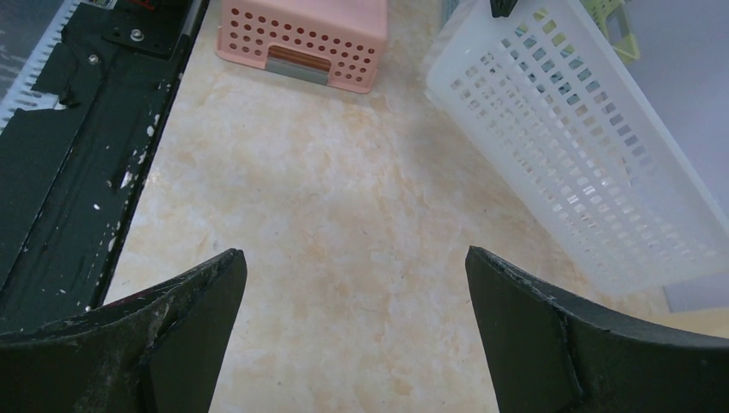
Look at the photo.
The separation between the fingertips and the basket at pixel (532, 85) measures twenty centimetres.
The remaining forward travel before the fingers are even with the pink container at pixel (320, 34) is thirty-six centimetres.
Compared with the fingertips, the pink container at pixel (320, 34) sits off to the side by five centimetres to the left.
